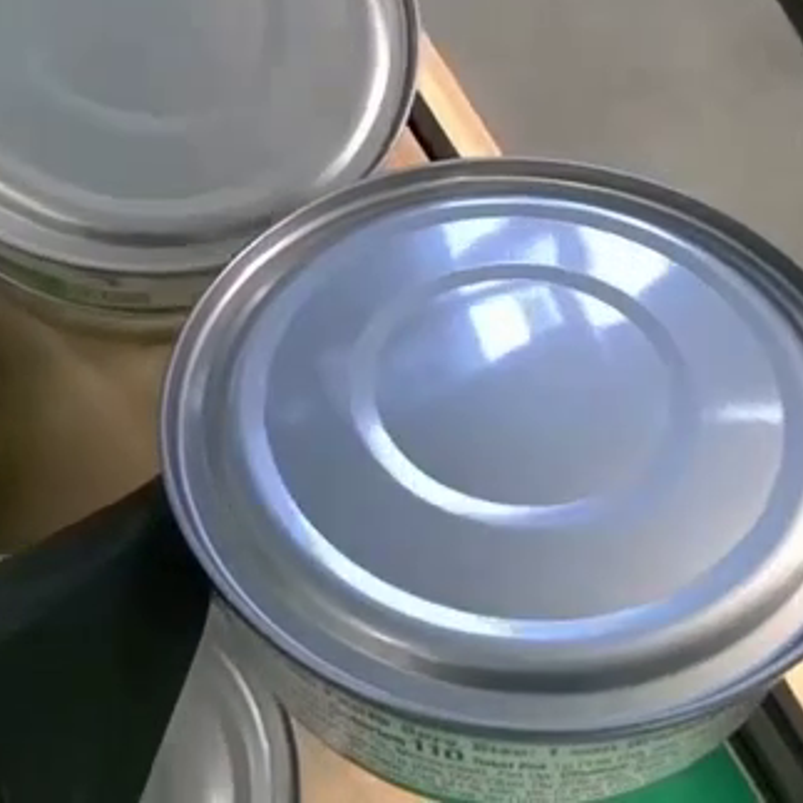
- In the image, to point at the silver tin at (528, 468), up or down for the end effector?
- Up, as the camera sees it.
